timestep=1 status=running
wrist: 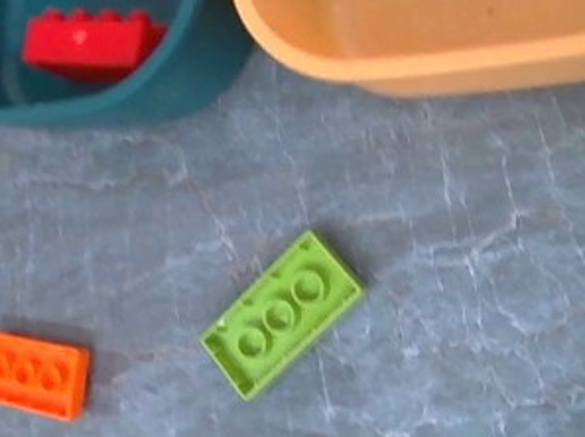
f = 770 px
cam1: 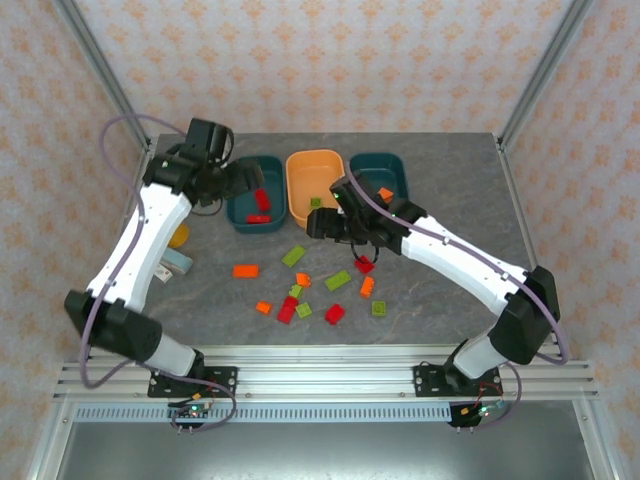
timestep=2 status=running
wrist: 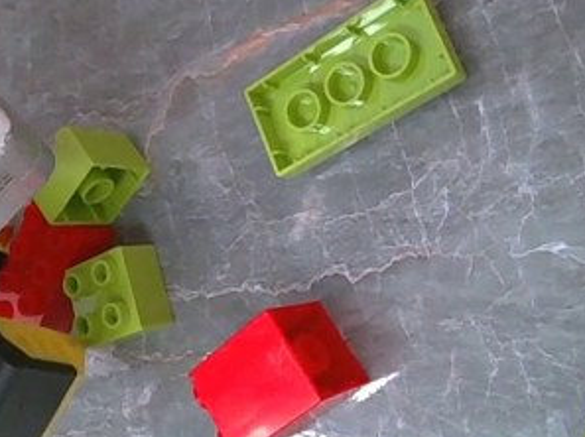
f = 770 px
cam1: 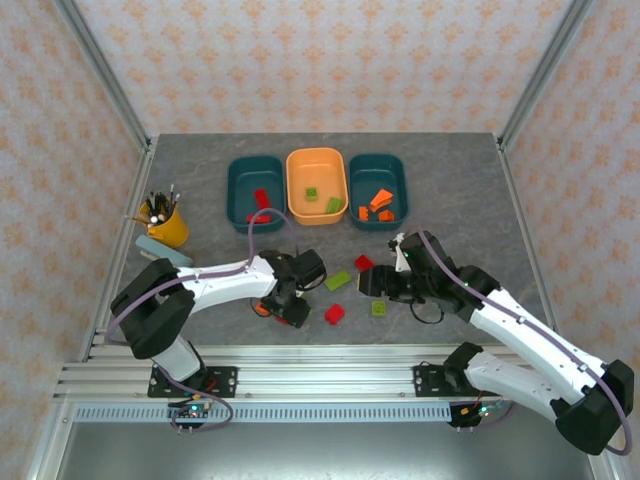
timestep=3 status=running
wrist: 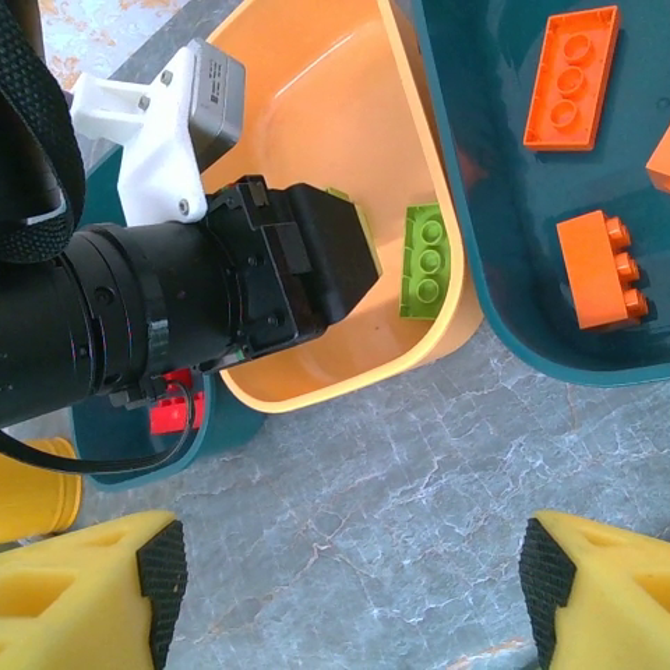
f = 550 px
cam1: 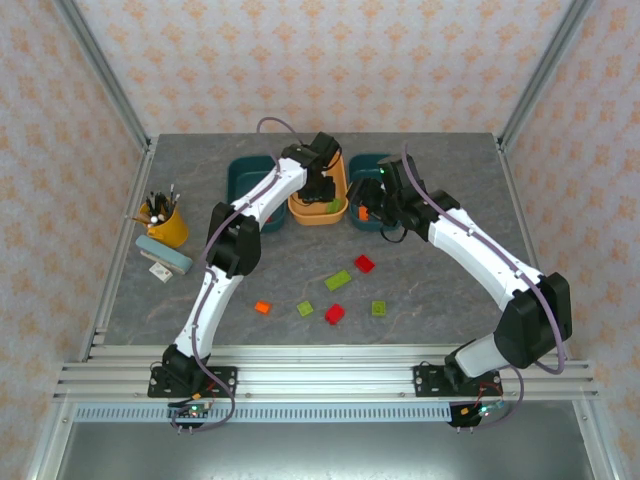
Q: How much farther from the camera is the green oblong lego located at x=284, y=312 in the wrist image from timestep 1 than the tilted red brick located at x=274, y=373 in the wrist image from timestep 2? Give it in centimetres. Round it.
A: 7 cm
